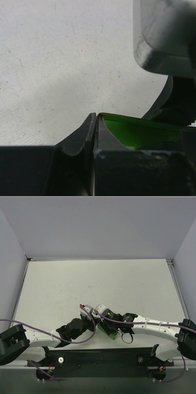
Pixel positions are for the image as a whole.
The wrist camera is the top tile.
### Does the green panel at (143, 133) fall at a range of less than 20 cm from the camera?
Yes

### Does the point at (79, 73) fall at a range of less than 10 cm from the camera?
No

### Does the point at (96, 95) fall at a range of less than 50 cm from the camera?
Yes

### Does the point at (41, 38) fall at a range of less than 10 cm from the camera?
No

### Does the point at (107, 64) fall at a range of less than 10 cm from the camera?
No

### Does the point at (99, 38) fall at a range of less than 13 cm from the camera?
No

